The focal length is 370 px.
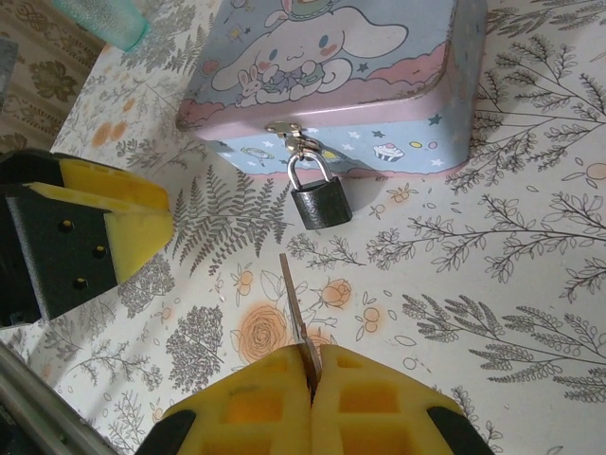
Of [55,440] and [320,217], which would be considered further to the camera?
[55,440]

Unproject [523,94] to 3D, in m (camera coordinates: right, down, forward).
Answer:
(0.122, -0.075, 0.205)

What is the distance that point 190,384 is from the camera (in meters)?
0.253

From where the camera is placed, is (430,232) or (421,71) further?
(430,232)

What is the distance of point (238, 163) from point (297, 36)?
102 millimetres

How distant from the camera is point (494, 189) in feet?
0.640

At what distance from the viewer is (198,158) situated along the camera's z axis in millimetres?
346

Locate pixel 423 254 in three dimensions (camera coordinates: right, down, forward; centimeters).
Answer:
(6.5, 1.5, 20.3)

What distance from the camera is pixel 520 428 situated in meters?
0.154

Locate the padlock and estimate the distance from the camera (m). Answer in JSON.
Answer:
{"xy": [321, 201], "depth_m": 0.223}

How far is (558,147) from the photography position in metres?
0.186

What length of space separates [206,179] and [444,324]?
0.231 meters

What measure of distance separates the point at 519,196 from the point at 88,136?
0.525 m

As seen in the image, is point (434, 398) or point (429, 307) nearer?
point (434, 398)

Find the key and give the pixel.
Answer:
(294, 307)

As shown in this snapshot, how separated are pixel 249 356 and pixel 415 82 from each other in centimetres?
18.5

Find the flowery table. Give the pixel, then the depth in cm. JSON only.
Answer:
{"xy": [511, 238], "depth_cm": 18.2}

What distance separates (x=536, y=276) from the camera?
0.561 feet

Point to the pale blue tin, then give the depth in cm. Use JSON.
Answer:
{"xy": [379, 85], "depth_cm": 16.4}

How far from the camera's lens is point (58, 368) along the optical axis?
0.342m

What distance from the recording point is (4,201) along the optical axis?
14.8 cm
